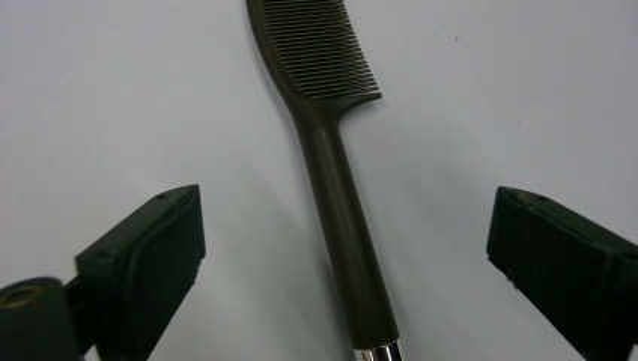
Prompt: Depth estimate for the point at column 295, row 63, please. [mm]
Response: I'd estimate 158 millimetres.

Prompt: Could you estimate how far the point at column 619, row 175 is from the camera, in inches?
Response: It's roughly 6.6 inches from the lens.

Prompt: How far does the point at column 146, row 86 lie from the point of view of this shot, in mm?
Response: Maybe 158 millimetres.

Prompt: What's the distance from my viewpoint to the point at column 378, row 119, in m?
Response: Roughly 0.163 metres from the viewpoint.

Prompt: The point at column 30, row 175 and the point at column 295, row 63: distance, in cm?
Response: Best guess: 12.9 centimetres.

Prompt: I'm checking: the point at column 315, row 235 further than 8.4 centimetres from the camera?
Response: Yes.

